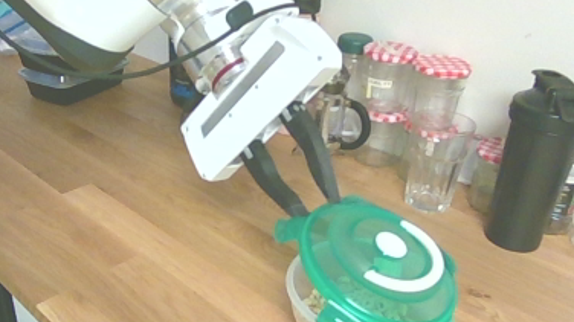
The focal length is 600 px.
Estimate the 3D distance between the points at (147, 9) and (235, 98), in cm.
12.4
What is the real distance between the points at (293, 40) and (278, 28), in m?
0.02
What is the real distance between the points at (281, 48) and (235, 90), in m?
0.07
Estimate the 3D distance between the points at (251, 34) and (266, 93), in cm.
5.8
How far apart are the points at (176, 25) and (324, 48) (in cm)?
16.6
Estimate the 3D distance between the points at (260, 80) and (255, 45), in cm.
3.3
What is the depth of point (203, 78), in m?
0.61
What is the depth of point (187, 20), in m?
0.60
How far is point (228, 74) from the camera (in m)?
0.59
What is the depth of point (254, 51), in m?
0.58
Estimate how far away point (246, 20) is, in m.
0.56
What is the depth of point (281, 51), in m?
0.56
